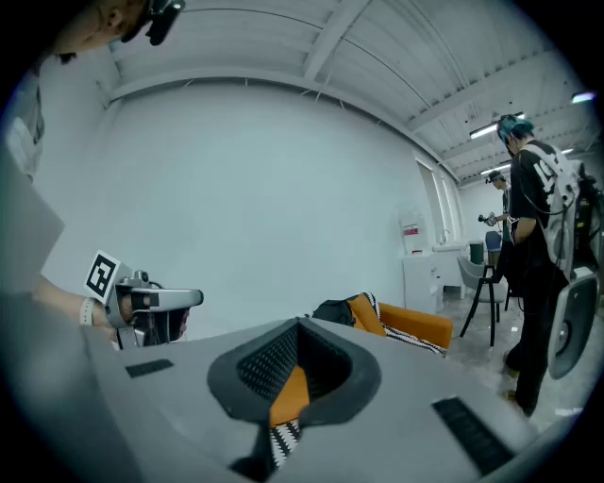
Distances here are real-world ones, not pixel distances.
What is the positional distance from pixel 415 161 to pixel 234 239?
9.337 ft

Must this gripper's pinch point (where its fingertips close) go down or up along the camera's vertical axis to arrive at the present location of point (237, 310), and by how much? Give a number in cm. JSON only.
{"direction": "down", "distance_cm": 34.4}

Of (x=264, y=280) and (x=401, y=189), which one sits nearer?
(x=264, y=280)

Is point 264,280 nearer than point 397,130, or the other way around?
point 264,280

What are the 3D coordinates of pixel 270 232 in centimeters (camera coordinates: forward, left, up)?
(87.6, 20.0, 6.8)

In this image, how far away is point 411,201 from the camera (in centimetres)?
155.7

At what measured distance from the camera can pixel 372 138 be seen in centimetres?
141.3

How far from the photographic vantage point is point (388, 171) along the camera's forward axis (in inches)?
56.12

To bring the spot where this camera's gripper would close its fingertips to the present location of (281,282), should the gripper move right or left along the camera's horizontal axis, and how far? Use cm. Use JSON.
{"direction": "left", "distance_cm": 12.2}

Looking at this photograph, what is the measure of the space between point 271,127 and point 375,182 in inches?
43.18

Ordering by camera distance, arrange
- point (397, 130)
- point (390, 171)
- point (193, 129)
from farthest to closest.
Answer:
point (397, 130) > point (390, 171) > point (193, 129)

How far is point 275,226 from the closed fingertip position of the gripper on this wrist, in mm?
816

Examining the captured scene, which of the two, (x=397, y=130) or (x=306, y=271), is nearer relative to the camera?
(x=306, y=271)

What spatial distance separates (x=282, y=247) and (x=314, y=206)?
384mm

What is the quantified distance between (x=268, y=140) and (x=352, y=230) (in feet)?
3.18

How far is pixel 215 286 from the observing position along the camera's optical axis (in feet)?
2.38

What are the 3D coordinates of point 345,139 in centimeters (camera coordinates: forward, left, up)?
(122.9, -44.2, 106.2)

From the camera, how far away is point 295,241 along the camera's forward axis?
3.048ft

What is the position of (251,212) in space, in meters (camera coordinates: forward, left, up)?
(0.845, 0.315, 0.190)

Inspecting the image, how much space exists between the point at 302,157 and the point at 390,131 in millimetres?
1799

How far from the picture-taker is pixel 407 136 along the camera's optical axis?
1.78 m

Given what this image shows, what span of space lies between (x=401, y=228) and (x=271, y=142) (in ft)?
4.91

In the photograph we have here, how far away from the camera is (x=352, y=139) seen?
1.27 meters

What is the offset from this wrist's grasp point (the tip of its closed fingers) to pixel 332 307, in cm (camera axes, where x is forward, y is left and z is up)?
(72.0, -19.4, -34.1)

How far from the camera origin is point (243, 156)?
855 millimetres

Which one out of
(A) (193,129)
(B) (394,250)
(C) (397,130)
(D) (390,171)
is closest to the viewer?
(A) (193,129)

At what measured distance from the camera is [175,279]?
641 mm
